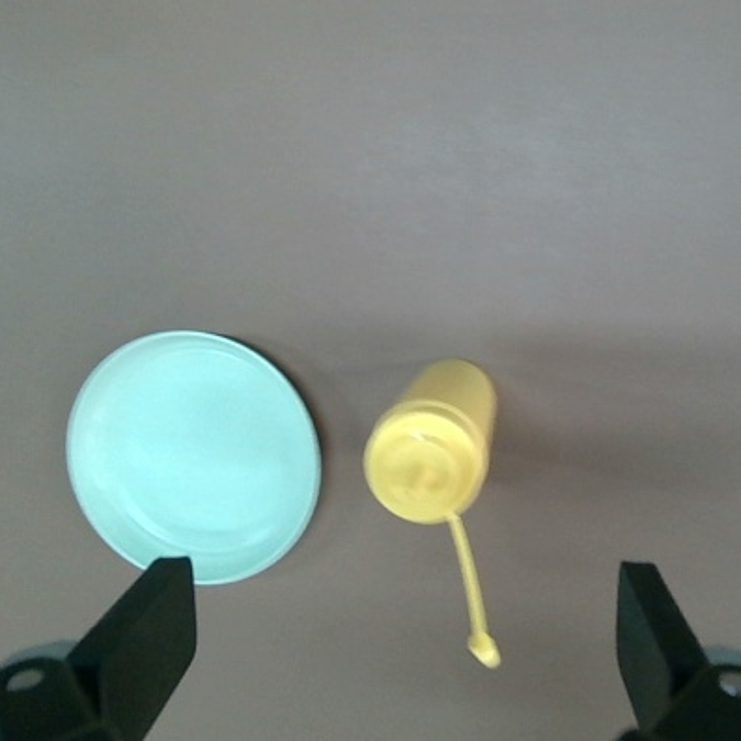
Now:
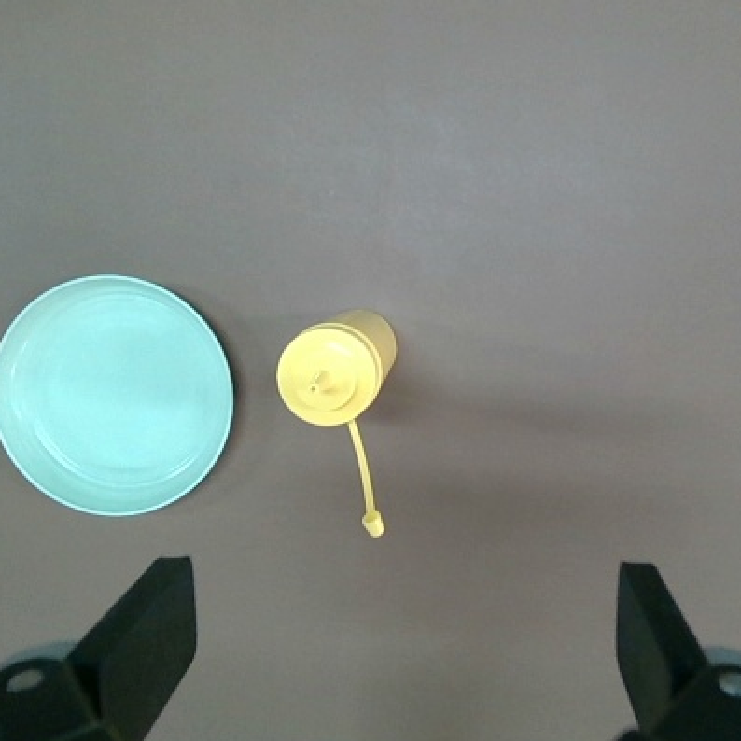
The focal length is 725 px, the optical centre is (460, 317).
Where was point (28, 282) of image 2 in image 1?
[100, 337]
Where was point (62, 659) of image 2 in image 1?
on the gripper
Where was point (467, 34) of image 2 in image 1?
[566, 40]
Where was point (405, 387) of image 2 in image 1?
[506, 443]
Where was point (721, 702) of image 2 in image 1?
on the gripper
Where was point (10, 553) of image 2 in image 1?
[97, 616]
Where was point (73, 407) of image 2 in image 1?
[152, 469]
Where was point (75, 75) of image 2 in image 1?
[137, 113]
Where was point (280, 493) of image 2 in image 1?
[372, 558]
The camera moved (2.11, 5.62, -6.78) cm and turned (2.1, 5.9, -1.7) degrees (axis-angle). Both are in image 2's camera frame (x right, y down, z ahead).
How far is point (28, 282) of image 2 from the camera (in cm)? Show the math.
Same point in image 1: (100, 337)
Lens distortion: small
Without the rotation = (100, 337) rotated by (-2.1, -5.9, 1.7) degrees = (0, 353)
Parallax in y = 353 - 282 = 71 px
Pixels from centre = 353 - 317 = 36 px
Depth = (focal length * move down - pixels from centre * move ahead) / parallax = (725 * 5.62 - 36 * (-6.78)) / 71 = (4074.5 - (-244.08)) / 71 = 4318.58 / 71 = 60.8 cm
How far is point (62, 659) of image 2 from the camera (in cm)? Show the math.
Same point in image 1: it moves with the camera, so can't triangulate
Estimated depth ~ 11.3 cm
